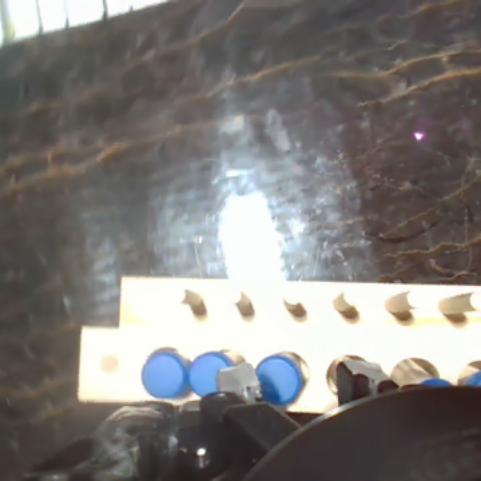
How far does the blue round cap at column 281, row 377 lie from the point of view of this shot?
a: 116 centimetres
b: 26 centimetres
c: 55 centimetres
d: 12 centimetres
b
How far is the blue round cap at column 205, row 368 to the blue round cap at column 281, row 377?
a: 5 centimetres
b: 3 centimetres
b
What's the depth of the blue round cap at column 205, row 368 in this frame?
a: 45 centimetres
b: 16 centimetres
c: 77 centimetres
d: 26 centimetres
d
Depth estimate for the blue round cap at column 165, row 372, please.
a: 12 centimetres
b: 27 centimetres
b
